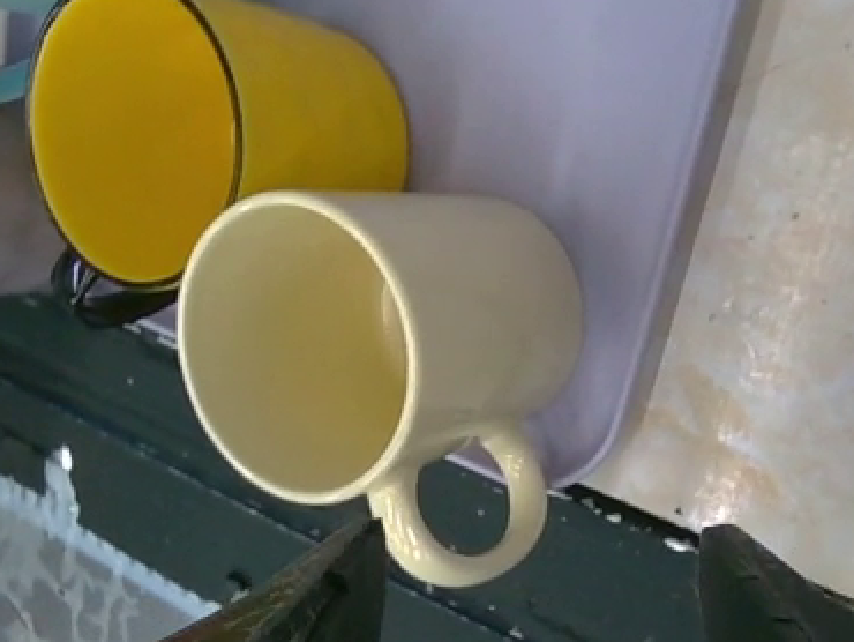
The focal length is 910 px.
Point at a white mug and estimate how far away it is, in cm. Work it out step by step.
Location: (363, 333)
Edge pixels: (179, 333), (543, 407)
Size in the image = sqrt((543 - 179)^2 + (407 - 333)^2) = 371 px
True size ≈ 11.0 cm
Distance = focal length * true size / size in the image = 910 * 11.0 / 371 = 27.0 cm
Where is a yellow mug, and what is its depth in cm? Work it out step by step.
Location: (183, 98)
Edge pixels: (40, 184), (340, 34)
Size in the image = sqrt((340 - 40)^2 + (184 - 34)^2) = 335 px
True size ≈ 10.3 cm
Distance = focal length * true size / size in the image = 910 * 10.3 / 335 = 28.0 cm
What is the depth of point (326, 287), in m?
0.274
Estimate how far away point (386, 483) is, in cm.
23.4
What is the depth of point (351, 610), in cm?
12.3
